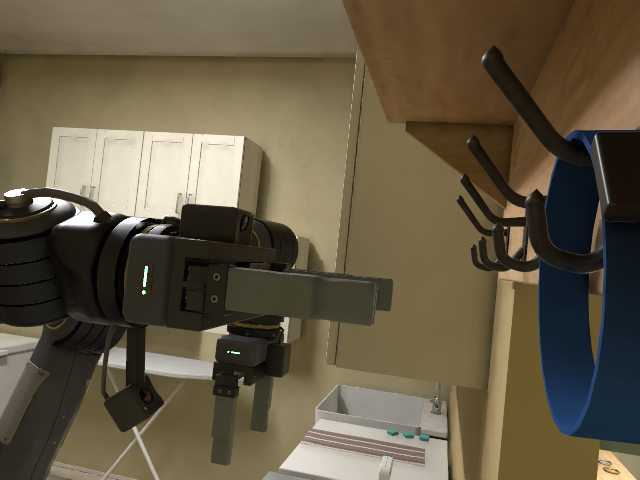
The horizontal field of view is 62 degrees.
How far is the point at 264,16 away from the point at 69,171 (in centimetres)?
149.2

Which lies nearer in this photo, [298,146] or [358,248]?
[358,248]

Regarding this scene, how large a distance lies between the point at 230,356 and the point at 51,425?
1.050 feet

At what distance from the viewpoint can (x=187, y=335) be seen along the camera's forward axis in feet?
10.642

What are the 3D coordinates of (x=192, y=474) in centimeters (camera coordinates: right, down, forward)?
(-76.7, 141.0, 318.6)

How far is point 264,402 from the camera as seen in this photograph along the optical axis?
68.3cm

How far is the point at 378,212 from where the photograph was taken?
3.309 ft

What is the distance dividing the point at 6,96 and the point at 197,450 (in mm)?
2705

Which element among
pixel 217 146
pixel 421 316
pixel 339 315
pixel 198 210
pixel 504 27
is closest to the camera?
pixel 339 315

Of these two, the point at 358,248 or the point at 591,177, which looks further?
the point at 358,248

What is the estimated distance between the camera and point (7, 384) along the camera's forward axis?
10.404ft

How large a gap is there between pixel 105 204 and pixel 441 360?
8.601ft

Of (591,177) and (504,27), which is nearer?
(591,177)

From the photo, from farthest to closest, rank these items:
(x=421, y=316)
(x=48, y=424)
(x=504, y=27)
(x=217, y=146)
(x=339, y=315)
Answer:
(x=217, y=146), (x=421, y=316), (x=48, y=424), (x=504, y=27), (x=339, y=315)

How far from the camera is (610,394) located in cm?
18.0

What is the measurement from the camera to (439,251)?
0.979 metres

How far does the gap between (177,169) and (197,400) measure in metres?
1.387

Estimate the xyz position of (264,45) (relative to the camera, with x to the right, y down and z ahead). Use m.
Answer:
(-0.320, -1.121, 3.054)

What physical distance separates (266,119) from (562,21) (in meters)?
2.869

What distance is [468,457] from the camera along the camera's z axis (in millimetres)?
1235

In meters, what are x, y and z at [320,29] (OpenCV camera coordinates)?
(0.003, -1.098, 2.764)

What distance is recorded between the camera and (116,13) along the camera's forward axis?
9.263 feet

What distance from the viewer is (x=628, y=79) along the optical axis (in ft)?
0.836
